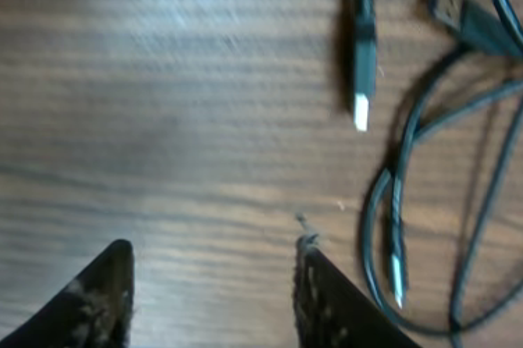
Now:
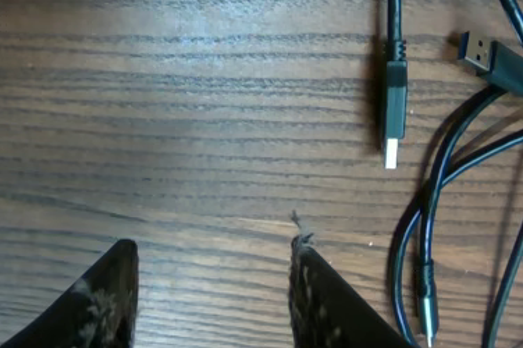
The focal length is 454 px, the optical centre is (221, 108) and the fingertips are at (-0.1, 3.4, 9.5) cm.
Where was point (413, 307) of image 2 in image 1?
[383, 269]
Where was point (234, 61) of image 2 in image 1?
[198, 20]
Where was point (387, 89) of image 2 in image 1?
[357, 51]
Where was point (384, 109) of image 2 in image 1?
[354, 70]
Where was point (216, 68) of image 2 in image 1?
[180, 28]
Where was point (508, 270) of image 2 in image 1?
[476, 231]
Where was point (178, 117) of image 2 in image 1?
[141, 80]
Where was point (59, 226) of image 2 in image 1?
[16, 195]
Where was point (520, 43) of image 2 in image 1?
[493, 4]
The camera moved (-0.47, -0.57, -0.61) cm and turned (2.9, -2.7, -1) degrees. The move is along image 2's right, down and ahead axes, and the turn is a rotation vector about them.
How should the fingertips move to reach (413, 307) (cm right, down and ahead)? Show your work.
In image 1: (383, 269)
Lens distortion: small
With the camera's turn undone = (383, 269) rotated by (-2.9, 2.7, 1) degrees = (408, 302)
Disparity in x = 408 - 413 = -5 px, too small to triangulate
Estimated depth ≈ 20.5 cm
Right of the camera ≈ 8.8 cm
Down from the camera ≈ 9.1 cm
Offset = (right, down, depth) - fingertips = (8.8, 9.1, 20.5) - (-0.1, 3.4, 9.5) = (8.9, 5.7, 11.0) cm
If I closed now, would that point be between the fingertips? no
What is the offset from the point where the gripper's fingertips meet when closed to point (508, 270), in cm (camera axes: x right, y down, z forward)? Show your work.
In image 1: (476, 231)
Lens distortion: small
With the camera's turn undone = (476, 231) rotated by (-2.9, 2.7, 1) degrees = (507, 265)
Disparity in y = 265 - 270 = -5 px, too small to triangulate
Estimated depth ≈ 21.2 cm
Right of the camera ≈ 13.6 cm
Down from the camera ≈ 7.7 cm
Offset = (right, down, depth) - fingertips = (13.6, 7.7, 21.2) - (-0.1, 3.4, 9.5) = (13.7, 4.3, 11.7) cm
If I closed now, would that point be between the fingertips? no
